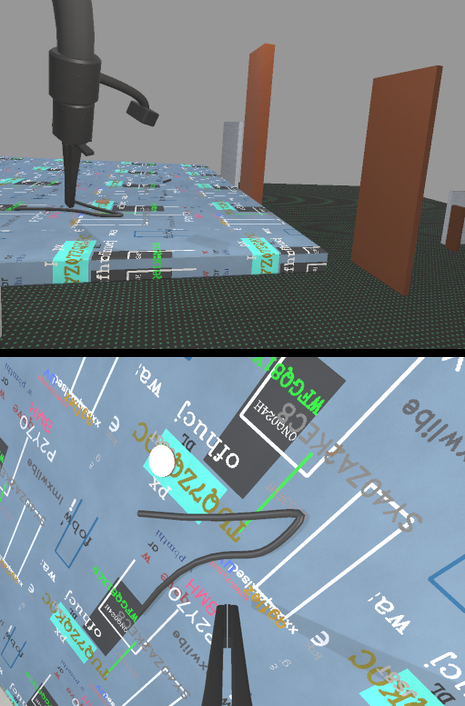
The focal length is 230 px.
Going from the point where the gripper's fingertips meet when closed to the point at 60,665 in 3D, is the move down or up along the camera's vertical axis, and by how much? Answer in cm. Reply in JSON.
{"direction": "down", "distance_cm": 11.4}

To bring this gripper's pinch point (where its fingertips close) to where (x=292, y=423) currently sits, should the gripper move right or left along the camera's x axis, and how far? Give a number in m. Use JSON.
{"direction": "right", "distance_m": 0.042}

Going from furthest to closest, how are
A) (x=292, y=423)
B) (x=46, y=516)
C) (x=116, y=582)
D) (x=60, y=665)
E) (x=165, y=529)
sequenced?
(x=60, y=665) > (x=46, y=516) > (x=116, y=582) > (x=165, y=529) > (x=292, y=423)

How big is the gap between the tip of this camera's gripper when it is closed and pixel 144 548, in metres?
0.096

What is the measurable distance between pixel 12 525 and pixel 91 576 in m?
0.133

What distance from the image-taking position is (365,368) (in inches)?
5.10

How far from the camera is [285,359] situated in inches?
5.63

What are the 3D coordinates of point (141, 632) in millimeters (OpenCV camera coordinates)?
(-89, 100, 230)

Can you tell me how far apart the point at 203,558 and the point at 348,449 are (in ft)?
0.405

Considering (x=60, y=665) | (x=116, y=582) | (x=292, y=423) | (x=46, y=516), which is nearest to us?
(x=292, y=423)

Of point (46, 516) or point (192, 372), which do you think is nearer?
point (192, 372)

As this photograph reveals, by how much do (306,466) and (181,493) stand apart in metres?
0.096

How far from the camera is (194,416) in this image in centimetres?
17.1

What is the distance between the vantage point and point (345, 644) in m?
0.160

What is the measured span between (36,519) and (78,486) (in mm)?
82

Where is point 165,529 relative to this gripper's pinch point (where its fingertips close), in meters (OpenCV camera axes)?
(-0.053, -0.056, 0.034)

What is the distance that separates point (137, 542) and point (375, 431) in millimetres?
197

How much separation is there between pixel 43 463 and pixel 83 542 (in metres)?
0.091

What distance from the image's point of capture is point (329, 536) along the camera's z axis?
15.1 centimetres

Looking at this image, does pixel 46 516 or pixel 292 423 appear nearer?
pixel 292 423

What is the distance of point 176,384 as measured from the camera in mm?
171

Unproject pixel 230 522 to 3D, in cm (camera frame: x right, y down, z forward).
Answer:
(-0.2, -0.6, 17.5)

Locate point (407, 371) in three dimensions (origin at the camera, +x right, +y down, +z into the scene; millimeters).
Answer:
(92, -85, 123)

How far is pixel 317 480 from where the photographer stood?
0.487 ft

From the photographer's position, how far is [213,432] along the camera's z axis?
6.60 inches

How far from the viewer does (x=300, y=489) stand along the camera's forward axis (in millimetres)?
153
